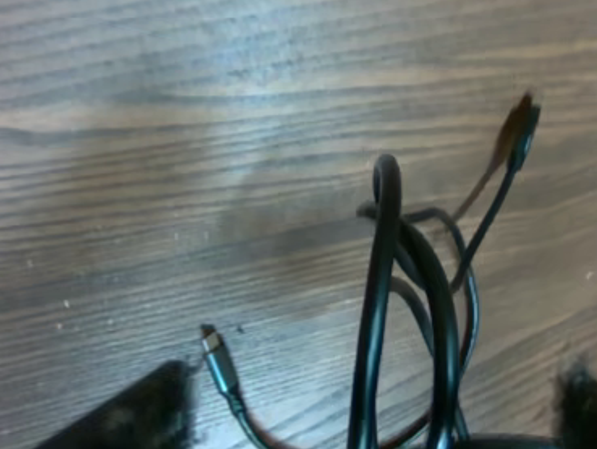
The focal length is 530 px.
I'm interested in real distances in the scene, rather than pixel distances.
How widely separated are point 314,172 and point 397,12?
0.089m

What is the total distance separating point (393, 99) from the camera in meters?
0.259

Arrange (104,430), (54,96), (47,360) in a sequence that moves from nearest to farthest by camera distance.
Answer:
(104,430) → (54,96) → (47,360)

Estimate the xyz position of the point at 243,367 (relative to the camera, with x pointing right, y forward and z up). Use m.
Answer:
(-0.026, 0.271, -0.071)

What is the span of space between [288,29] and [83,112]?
9.5cm

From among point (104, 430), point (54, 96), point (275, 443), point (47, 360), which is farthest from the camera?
point (275, 443)

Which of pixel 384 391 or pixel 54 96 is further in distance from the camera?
pixel 384 391

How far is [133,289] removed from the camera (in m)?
0.253

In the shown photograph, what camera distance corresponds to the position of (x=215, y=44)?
0.239 metres

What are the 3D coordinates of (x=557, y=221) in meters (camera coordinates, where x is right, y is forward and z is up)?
(0.153, 0.292, 0.002)

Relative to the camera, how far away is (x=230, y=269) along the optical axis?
0.260 m

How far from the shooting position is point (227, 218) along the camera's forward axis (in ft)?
0.835

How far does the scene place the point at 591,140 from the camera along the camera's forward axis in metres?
0.287

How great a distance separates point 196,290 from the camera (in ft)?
0.850

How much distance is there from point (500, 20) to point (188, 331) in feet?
0.732

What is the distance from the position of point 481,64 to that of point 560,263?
0.426 ft

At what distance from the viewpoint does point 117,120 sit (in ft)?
0.780

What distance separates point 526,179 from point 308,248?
13.1 centimetres

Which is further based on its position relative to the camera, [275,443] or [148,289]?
[275,443]

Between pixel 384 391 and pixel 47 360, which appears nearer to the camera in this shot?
pixel 47 360

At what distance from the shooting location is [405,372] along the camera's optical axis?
291 millimetres

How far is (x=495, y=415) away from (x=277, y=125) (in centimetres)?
21.7

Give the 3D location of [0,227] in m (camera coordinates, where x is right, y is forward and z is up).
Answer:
(-0.121, 0.238, -0.001)
